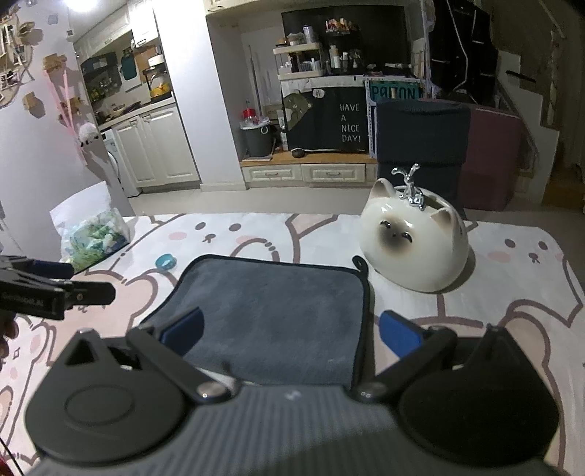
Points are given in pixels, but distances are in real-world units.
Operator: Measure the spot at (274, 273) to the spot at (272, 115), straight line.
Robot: 6.8 ft
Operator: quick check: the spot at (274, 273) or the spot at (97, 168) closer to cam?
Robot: the spot at (274, 273)
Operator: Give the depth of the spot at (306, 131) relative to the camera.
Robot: 6.3 ft
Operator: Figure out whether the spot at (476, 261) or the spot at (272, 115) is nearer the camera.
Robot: the spot at (476, 261)
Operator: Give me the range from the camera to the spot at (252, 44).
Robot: 5.9 ft
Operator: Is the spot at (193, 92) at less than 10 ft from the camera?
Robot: yes
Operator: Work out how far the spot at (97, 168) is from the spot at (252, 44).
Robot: 5.6 ft
